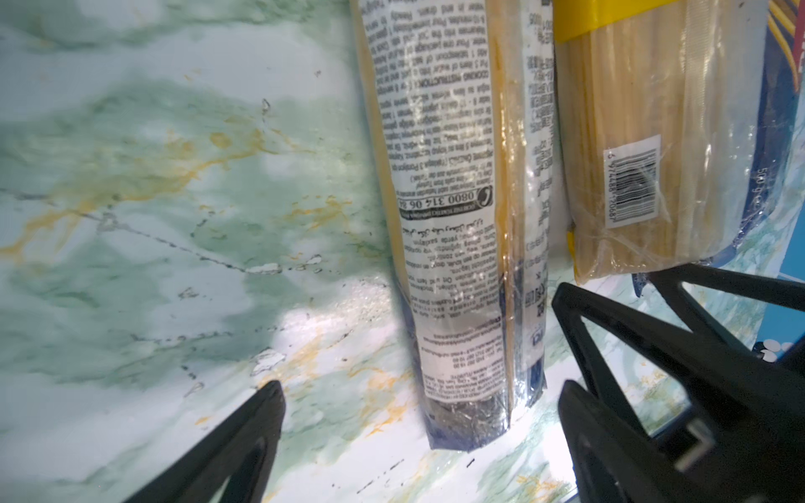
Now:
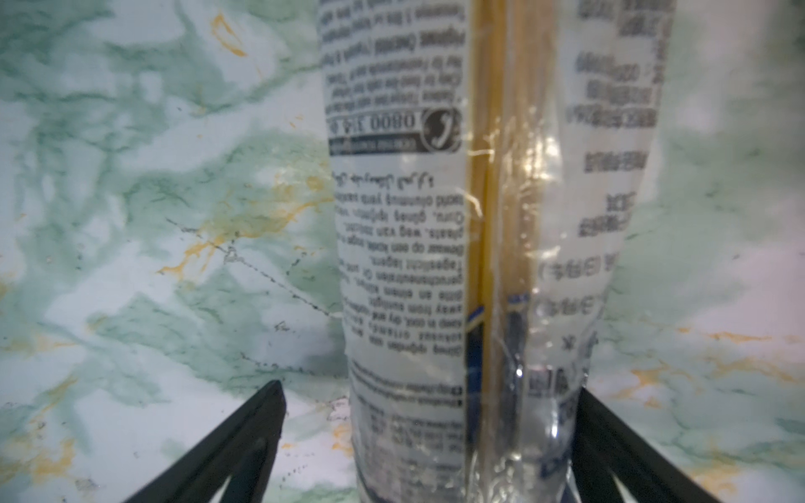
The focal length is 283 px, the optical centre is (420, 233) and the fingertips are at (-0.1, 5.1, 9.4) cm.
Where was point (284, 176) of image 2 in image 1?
[181, 131]
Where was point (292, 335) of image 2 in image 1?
[203, 300]
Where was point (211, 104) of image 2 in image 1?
[62, 40]
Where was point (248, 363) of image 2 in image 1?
[143, 344]
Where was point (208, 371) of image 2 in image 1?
[79, 370]
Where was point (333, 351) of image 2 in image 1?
[254, 306]
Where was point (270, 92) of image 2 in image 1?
[156, 39]
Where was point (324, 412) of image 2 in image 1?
[247, 369]
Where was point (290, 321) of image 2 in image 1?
[198, 286]
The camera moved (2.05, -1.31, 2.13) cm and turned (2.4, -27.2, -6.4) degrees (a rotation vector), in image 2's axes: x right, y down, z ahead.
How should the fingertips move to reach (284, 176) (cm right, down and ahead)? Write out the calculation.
Same point in image 1: (181, 131)
Lens distortion: small
Corrected for the turn = (181, 131) rotated by (-2.4, 27.2, 6.4) degrees = (365, 150)
Shift in x = 365 - 284 = 81 px
Pixels from centre = 365 - 420 = -55 px
Depth = (focal length * move right - pixels from centre * move ahead) / shift = (283 * 2.05 - (-55) * 2.13) / 81 = (580.15 - (-117.15)) / 81 = 697.3 / 81 = 8.6 cm
Right of the camera = (x - centre x) * depth / focal length = (284 - 420) * 8.6 / 283 = -4.1 cm
Down from the camera = (y - centre y) * depth / focal length = (176 - 233) * 8.6 / 283 = -1.7 cm
From the fingertips = (right, down, depth) - fingertips = (-4.1, -1.7, 8.6) - (-0.1, 5.1, 9.4) = (-4.0, -6.8, -0.8) cm
If I closed now, would that point be between the fingertips? no
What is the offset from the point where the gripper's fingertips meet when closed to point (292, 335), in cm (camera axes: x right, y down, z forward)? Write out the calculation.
Same point in image 1: (203, 300)
Lens distortion: small
Corrected for the turn = (203, 300) rotated by (-2.4, 27.2, 6.4) degrees = (362, 285)
Shift in x = 362 - 292 = 70 px
Pixels from centre = 362 - 420 = -58 px
Depth = (focal length * move right - pixels from centre * move ahead) / shift = (283 * 2.05 - (-58) * 2.13) / 70 = (580.15 - (-123.54)) / 70 = 703.69 / 70 = 10.1 cm
Right of the camera ~ -4.6 cm
Down from the camera ~ 3.4 cm
From the fingertips = (right, down, depth) - fingertips = (-4.6, 3.4, 10.1) - (-0.1, 5.1, 9.4) = (-4.5, -1.7, 0.7) cm
If I closed now, would that point be between the fingertips? maybe
